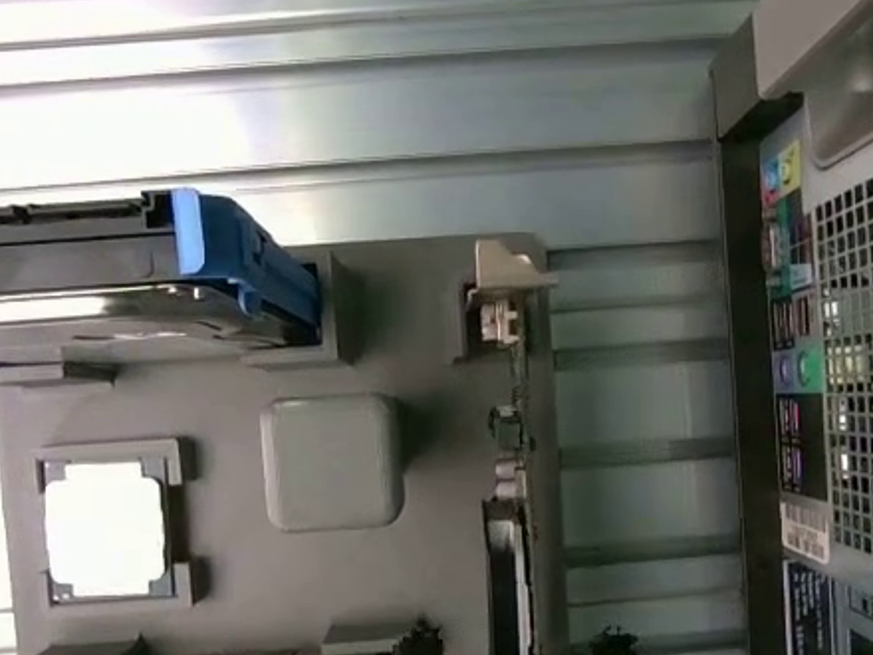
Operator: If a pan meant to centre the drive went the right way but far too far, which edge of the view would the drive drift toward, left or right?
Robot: Right.
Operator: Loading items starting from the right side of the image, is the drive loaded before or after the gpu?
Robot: After.
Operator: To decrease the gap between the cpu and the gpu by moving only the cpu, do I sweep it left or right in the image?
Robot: Right.
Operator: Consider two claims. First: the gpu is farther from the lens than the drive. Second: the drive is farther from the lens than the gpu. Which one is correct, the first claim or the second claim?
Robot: The first claim.
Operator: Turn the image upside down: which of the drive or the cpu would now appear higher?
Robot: The cpu.
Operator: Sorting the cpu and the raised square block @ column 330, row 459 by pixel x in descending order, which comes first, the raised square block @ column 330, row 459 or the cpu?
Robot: The raised square block.
